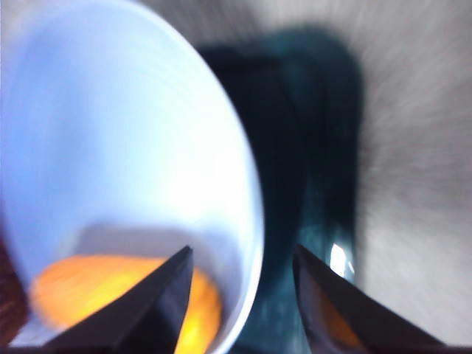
Prompt: Looking at the gripper, is the plate at x=133, y=147 off to its left or its right?
Response: Left.

Prompt: tcp to the plate at x=133, y=147 along the approach axis, how far
(in m)
Response: Roughly 0.077 m.

Prompt: The plate at x=133, y=147 relative to the end effector axis, up/down, as seen from the wrist camera (m)?
Response: Up 0.019 m.

